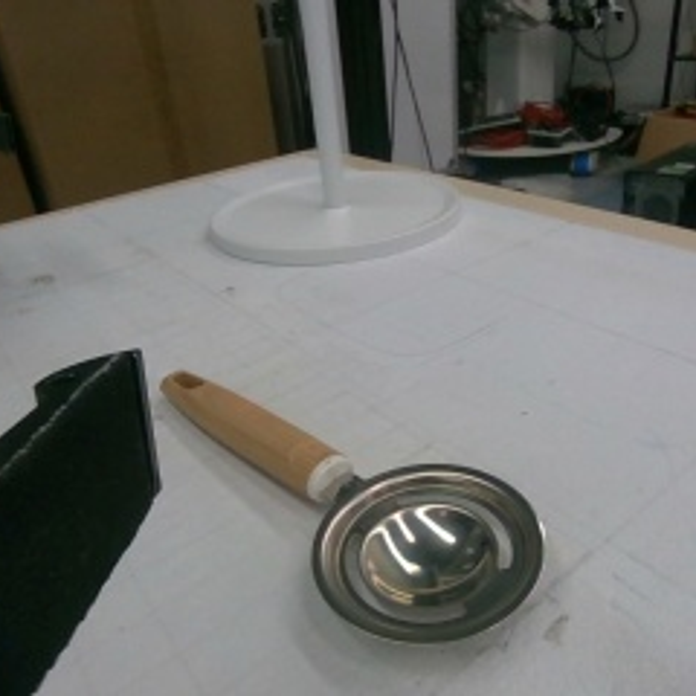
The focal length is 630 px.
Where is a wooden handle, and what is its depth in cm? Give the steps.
Location: (305, 465)
Opposite edges: (240, 452), (267, 411)
Span in pixels = √((267 − 240)² + (452 − 411)²) = 49 px
Real span ≈ 1.9 cm
Distance = focal length × real span / span in pixels = 630 × 1.9 / 49 = 24.4 cm
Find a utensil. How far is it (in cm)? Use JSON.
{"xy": [430, 532], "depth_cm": 20.1}
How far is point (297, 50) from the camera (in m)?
2.304
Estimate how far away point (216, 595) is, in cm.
20.1
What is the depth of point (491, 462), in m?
0.246
